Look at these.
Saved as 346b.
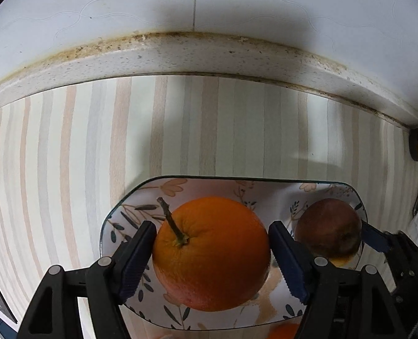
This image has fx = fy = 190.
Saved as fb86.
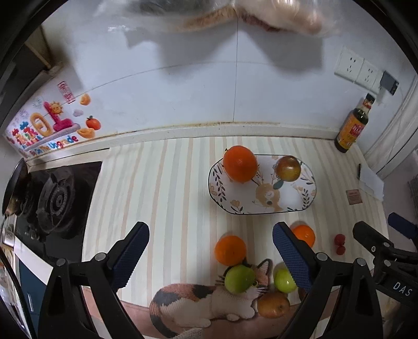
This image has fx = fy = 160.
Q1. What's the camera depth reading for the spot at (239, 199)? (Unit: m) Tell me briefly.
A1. 0.368 meters or so.

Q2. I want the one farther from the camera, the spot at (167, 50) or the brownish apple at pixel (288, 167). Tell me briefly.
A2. The brownish apple at pixel (288, 167) is the farther one.

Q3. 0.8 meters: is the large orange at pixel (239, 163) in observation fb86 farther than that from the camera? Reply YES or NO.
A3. NO

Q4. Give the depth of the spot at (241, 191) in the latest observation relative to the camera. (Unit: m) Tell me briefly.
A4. 0.378 meters.

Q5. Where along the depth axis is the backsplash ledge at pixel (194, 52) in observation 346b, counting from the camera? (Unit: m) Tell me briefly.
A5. About 0.125 meters from the camera.

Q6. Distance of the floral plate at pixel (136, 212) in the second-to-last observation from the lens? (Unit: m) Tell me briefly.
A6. Roughly 0.142 meters.

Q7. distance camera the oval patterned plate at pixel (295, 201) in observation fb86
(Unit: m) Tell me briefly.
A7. 0.352 meters, roughly.

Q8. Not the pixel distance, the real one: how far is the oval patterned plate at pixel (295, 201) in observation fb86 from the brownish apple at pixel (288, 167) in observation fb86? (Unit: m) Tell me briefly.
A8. My estimate is 0.086 meters.

